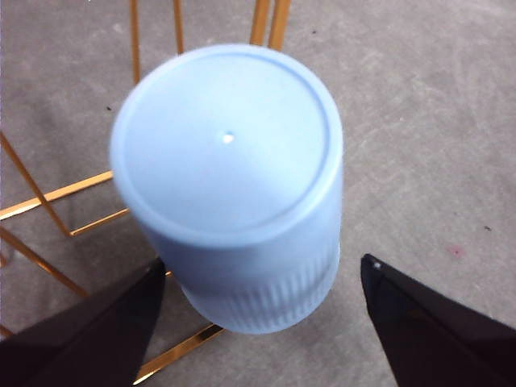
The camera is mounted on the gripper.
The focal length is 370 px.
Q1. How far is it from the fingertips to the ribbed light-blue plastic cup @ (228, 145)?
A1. Something like 2.4 inches.

